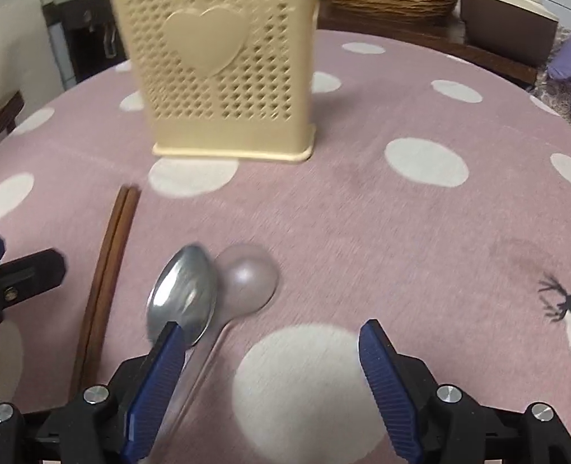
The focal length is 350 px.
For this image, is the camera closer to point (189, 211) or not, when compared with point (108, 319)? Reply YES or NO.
NO.
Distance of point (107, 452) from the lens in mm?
55 millimetres.
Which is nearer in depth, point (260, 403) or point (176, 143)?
Point (260, 403).
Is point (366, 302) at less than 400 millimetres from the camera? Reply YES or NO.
YES.
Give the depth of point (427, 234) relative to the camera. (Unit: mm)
202 millimetres.
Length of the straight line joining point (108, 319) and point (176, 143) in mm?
156 millimetres.
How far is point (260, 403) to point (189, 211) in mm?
135 millimetres.
